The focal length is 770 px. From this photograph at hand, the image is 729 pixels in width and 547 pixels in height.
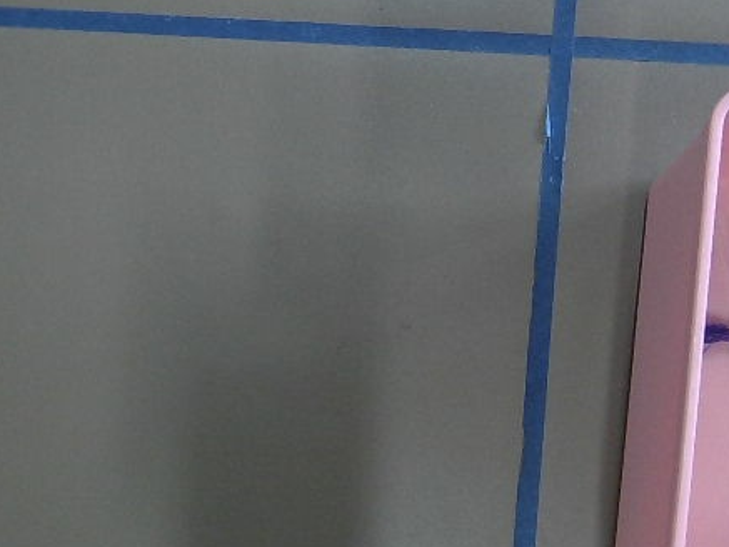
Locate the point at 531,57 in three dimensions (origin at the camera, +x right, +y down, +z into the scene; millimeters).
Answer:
(79, -103, 368)

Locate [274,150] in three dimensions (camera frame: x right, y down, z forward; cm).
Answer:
(-4.4, -5.9, 37.5)

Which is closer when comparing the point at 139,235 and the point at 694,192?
the point at 694,192

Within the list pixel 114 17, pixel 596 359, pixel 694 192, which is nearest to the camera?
pixel 694 192

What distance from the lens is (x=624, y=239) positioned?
14.18 inches

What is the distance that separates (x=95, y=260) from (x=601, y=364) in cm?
24.7

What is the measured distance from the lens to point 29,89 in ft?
1.269

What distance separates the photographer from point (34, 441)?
0.375 metres

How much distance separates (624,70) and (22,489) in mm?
352

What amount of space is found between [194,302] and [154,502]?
0.098 metres

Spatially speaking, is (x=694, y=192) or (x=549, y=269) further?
(x=549, y=269)

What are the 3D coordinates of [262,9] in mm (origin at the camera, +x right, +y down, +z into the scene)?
(-50, -129, 380)

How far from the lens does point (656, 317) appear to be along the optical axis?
31.6cm

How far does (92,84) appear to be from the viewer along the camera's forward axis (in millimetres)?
384

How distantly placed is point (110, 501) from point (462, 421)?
0.571 feet

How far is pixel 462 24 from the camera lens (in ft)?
1.218

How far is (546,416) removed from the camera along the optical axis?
359mm

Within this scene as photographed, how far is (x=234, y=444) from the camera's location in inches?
14.53

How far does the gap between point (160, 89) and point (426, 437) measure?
21.3cm

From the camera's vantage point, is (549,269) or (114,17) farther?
(114,17)

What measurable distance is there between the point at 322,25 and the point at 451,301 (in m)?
0.147

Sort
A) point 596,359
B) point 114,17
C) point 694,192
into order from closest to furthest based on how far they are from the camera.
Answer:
point 694,192, point 596,359, point 114,17

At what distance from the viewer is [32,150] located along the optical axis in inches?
15.13
